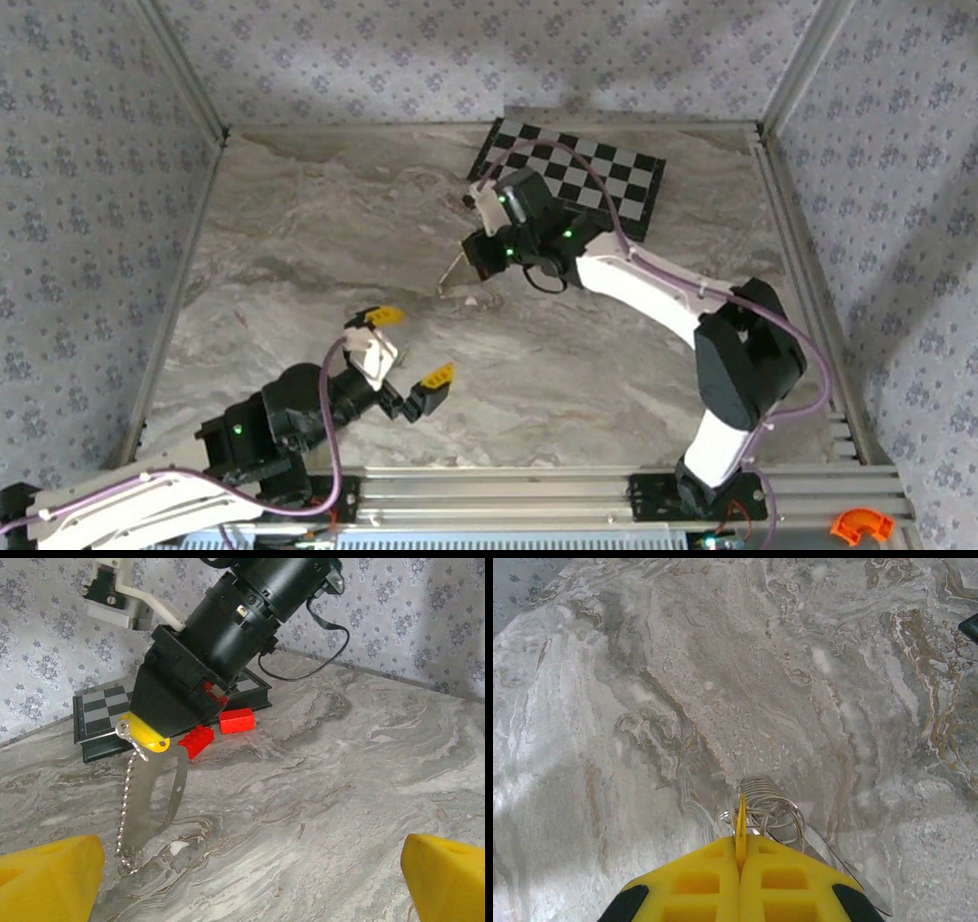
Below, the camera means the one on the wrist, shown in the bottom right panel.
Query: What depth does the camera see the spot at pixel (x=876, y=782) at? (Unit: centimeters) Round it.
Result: The spot at pixel (x=876, y=782) sits about 23 cm away.
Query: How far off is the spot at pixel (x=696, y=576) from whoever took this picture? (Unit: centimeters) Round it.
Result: Estimated at 37 cm.
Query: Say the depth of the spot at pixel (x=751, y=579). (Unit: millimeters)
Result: The depth is 340 mm.
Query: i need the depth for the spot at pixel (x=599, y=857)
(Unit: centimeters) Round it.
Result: Somewhere near 28 cm.
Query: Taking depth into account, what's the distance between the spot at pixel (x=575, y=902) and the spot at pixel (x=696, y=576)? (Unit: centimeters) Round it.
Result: Roughly 38 cm.
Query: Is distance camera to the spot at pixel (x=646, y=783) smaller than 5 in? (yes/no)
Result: no
